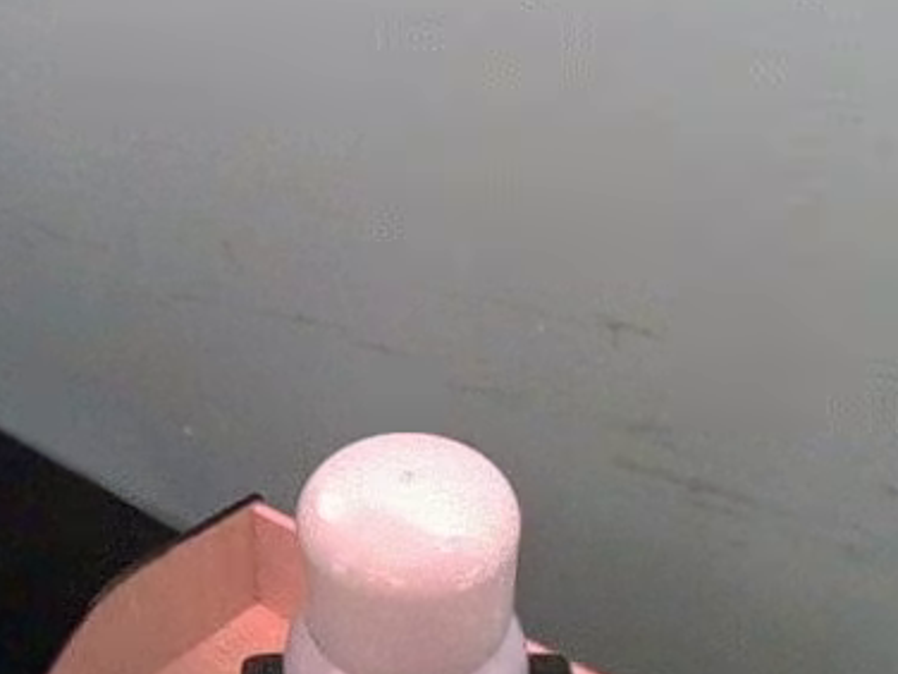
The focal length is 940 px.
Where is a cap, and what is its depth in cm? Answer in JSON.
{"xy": [407, 519], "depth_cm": 13.2}
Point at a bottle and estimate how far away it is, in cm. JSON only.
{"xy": [407, 646], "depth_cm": 13.4}
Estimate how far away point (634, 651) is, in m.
0.427
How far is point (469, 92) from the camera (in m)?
0.371
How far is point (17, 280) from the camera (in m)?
0.656
